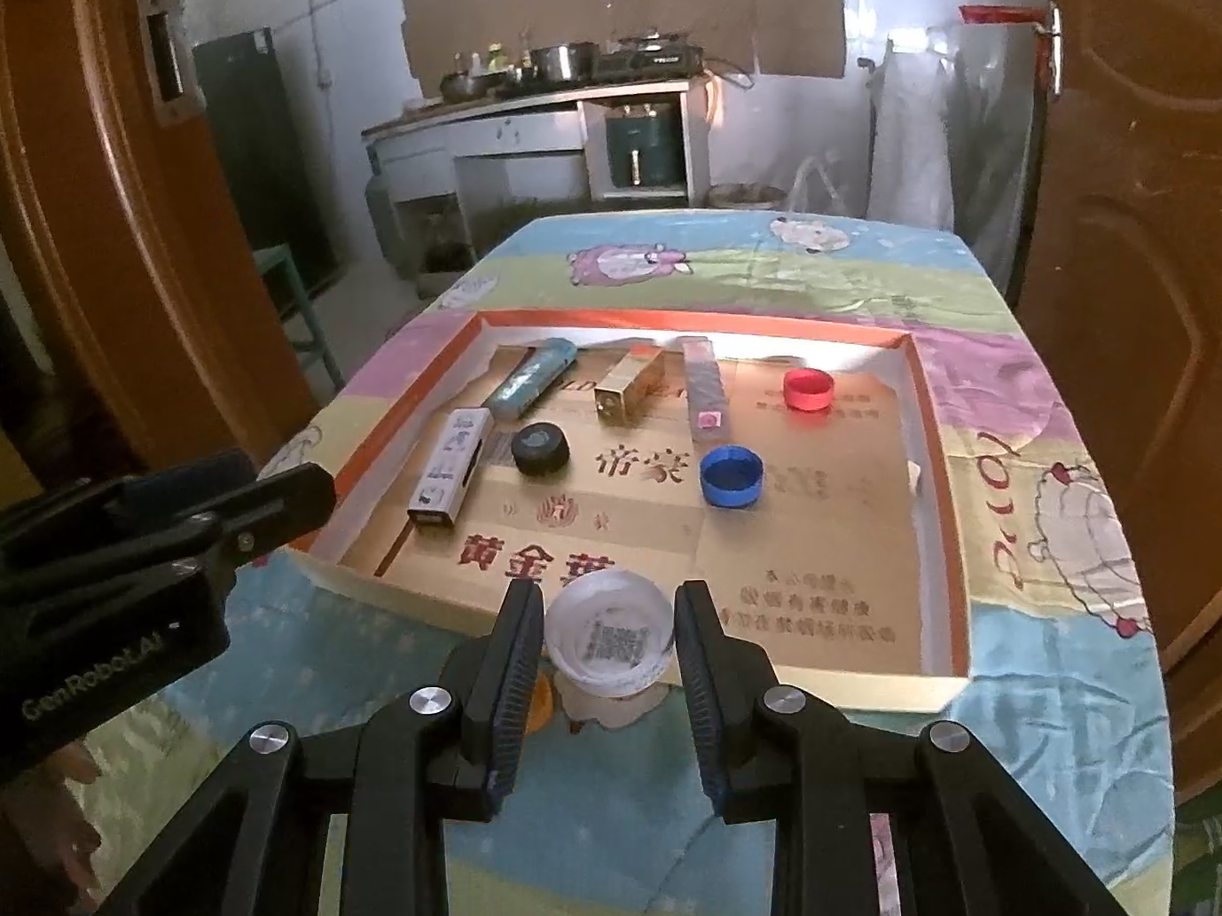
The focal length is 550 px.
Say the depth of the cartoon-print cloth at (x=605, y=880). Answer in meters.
About 0.14 meters

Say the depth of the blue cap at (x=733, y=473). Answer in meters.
About 0.26 meters

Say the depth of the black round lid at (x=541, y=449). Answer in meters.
About 0.28 meters

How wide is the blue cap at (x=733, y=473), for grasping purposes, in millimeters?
About 30 millimeters

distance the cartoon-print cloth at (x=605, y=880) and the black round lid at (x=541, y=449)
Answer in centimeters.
About 21 centimeters

